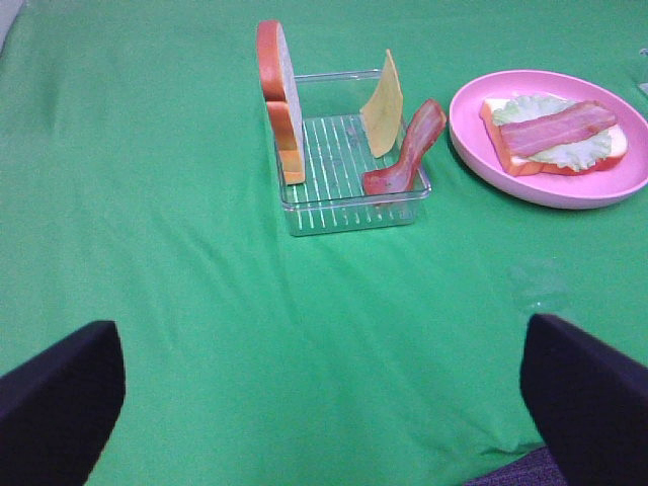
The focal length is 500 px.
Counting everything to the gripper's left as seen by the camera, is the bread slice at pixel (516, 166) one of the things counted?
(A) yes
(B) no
(B) no
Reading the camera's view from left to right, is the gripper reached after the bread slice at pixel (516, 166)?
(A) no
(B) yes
(A) no
